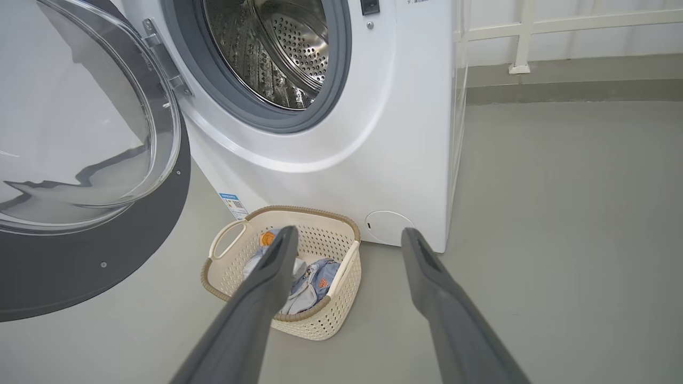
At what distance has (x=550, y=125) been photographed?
0.782m

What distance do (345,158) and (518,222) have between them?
0.398 meters

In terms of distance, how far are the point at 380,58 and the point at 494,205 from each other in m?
0.447

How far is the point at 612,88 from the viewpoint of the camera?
78.4 centimetres

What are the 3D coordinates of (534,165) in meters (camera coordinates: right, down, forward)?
(0.498, -0.066, 0.668)

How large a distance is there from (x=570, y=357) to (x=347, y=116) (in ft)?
1.559

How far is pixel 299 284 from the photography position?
49.0cm

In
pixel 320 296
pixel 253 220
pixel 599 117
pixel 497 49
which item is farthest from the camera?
pixel 497 49

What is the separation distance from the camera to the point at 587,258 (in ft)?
1.480

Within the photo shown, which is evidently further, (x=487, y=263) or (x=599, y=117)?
(x=599, y=117)

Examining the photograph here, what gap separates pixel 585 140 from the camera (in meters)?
0.692

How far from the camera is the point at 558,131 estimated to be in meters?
0.751

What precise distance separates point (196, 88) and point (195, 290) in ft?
1.488

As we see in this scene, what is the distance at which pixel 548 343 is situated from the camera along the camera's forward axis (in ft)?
1.226

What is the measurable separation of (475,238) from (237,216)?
0.605 m

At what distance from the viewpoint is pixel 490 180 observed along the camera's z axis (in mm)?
664

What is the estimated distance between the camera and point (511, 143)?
758mm

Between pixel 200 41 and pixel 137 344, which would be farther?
pixel 137 344

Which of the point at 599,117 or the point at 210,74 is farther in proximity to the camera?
the point at 599,117

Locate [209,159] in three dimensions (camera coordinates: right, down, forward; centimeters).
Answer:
(-30.8, -7.3, 61.0)

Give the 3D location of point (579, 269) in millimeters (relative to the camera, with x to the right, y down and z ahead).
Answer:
(413, 137, 441)

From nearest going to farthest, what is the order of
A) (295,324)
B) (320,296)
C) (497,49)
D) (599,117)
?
(295,324), (320,296), (599,117), (497,49)

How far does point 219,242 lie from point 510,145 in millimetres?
802
